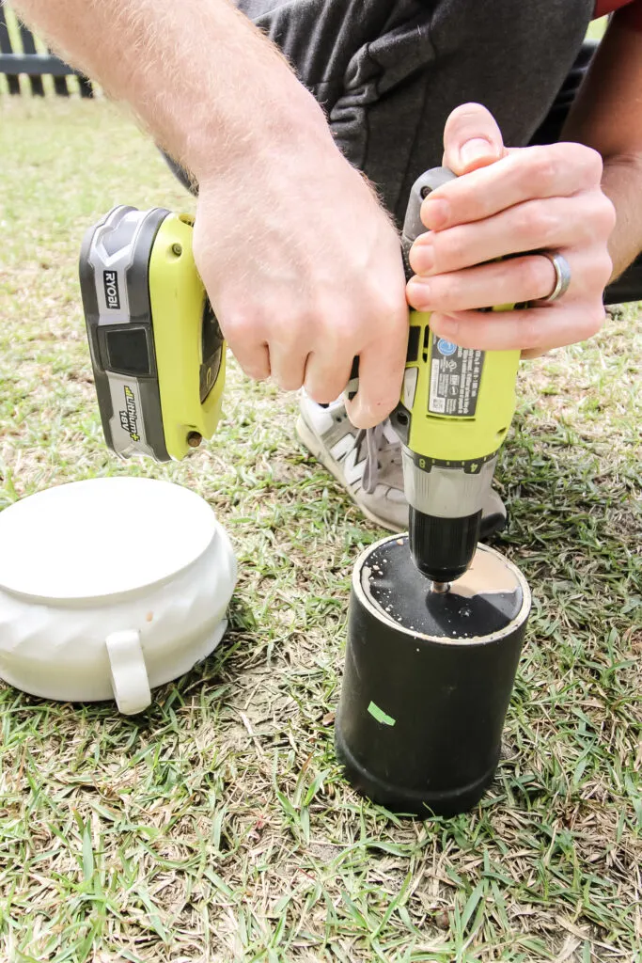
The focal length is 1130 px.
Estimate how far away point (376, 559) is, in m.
0.61
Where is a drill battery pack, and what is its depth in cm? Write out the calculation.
Position in the image: (150, 333)
Edge pixels: (131, 208), (167, 460)
Size in the image = √((167 − 131)² + (460 − 208)²) = 255 px
Real size ≈ 13.1 cm
Distance = focal length × real size ÷ size in the image = 1130 × 13.1 ÷ 255 = 58.1 cm
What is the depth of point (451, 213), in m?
0.47
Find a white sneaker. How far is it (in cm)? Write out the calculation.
Position in the image: (371, 466)
Edge pixels: (298, 419), (487, 537)
Size in the image = √((487 − 298)² + (537 − 419)²) = 223 px
Real size ≈ 16.4 cm
Distance = focal length × real size ÷ size in the image = 1130 × 16.4 ÷ 223 = 83.1 cm
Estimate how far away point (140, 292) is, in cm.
56.6
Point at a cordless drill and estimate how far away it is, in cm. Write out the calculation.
Position in the image: (188, 375)
Edge pixels: (84, 294), (495, 460)
Size in the image = √((495 − 84)² + (460 − 294)²) = 443 px
Real size ≈ 22.3 cm
Distance = focal length × real size ÷ size in the image = 1130 × 22.3 ÷ 443 = 56.9 cm
